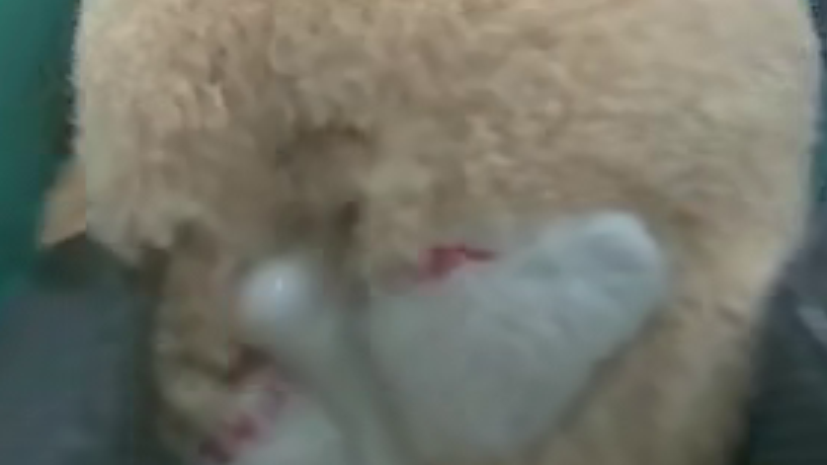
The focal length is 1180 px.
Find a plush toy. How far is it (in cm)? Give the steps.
Pixel: (452, 93)
Edges: (75, 91), (764, 311)
Size in the image = √((764 - 75)² + (311 - 91)²) = 723 px
True size ≈ 5.0 cm
Distance from the camera = focal length × true size / size in the image = 1180 × 5.0 / 723 = 8.2 cm
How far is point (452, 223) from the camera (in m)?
0.076
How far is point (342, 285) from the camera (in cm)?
8.0
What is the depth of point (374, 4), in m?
0.076
